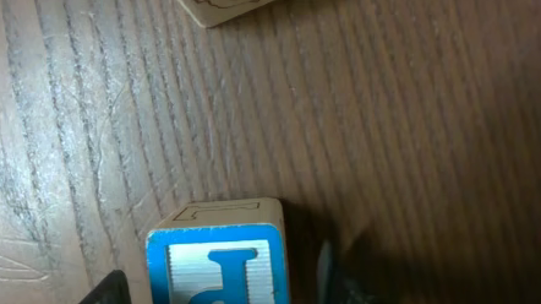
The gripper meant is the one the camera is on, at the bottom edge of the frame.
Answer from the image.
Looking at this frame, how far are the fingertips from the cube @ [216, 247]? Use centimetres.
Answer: 1.9 cm.
